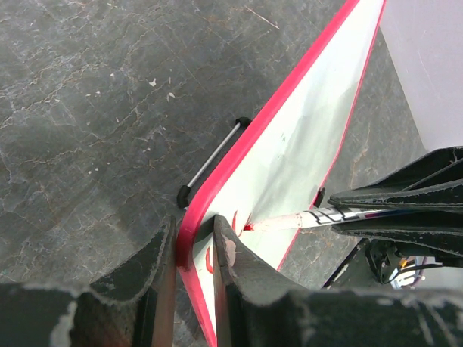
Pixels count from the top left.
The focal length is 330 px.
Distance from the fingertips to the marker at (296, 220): 7.5 cm.
